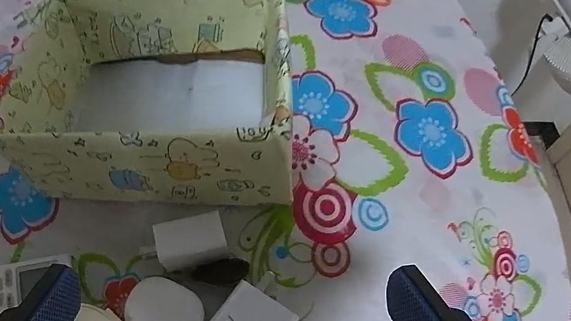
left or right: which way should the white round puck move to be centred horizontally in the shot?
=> right
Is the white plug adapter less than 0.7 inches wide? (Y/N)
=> N
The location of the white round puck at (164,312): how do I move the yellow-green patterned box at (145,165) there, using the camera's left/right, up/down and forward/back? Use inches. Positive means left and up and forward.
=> [-0.3, -3.8, +0.4]
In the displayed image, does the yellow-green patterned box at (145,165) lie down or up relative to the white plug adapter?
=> up
